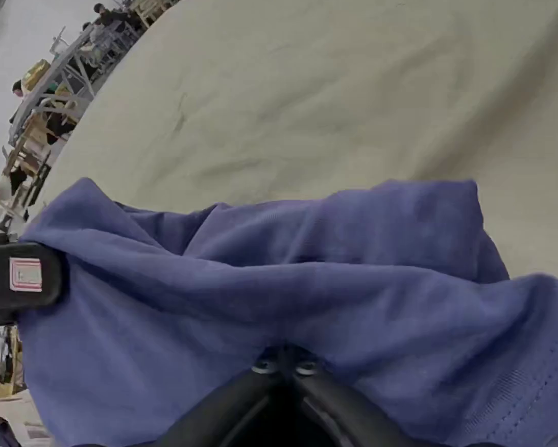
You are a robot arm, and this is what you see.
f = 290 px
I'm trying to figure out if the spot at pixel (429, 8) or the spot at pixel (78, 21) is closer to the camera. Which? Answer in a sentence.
It's the spot at pixel (429, 8).
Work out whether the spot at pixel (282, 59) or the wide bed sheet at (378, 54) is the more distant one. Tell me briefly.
The spot at pixel (282, 59), I'd say.
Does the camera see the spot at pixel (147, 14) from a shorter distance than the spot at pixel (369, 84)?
No.
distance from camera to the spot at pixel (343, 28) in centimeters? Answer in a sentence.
It's about 24.5 centimeters away.
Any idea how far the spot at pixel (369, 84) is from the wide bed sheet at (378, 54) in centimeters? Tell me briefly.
About 3.9 centimeters, straight-line.
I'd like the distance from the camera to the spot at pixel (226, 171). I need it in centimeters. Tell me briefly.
Maybe 23.4 centimeters.
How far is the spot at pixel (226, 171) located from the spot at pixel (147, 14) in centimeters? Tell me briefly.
Straight line: 565.0 centimeters.
